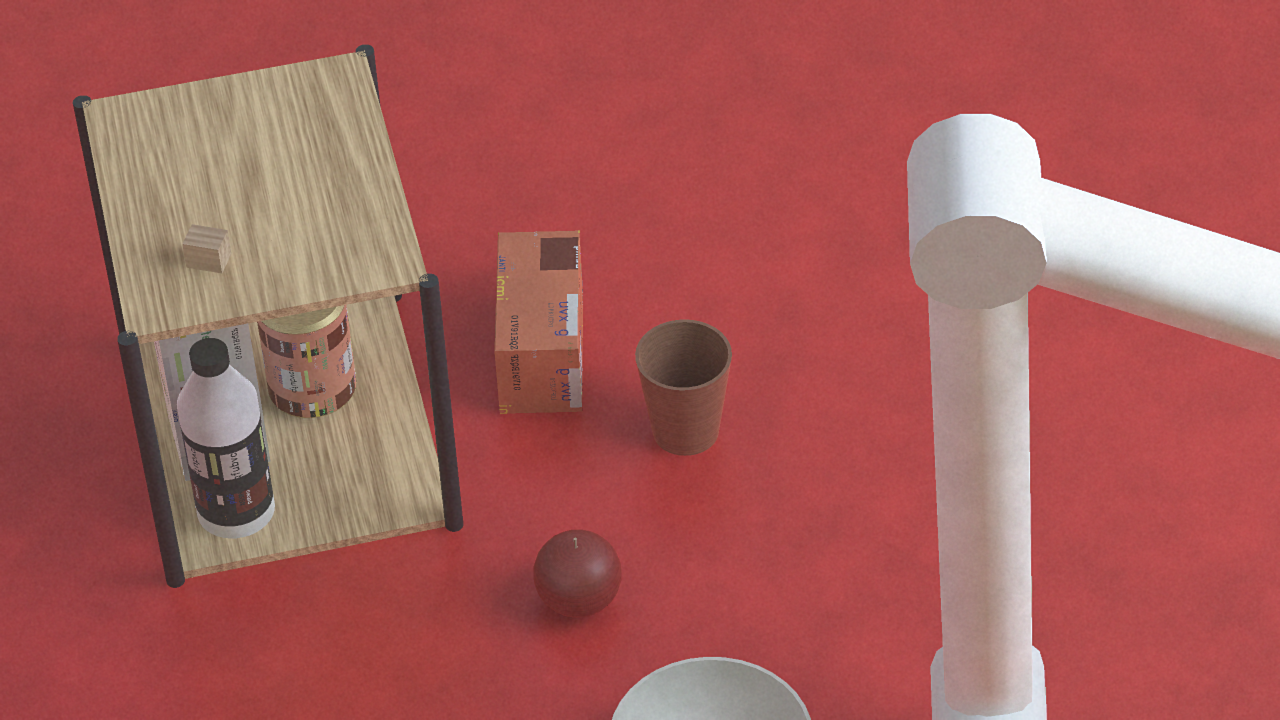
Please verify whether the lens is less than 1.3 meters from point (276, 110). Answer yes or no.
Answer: no
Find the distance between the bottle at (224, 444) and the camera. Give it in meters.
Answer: 2.74 meters
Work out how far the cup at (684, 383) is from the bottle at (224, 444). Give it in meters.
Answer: 0.40 meters
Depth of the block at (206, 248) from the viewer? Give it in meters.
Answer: 2.62 meters
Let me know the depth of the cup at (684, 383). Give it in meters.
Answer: 2.90 meters
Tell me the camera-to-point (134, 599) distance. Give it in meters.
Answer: 2.79 meters
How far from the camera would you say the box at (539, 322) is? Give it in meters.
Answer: 2.88 meters
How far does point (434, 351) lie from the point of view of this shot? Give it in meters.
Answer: 2.67 meters
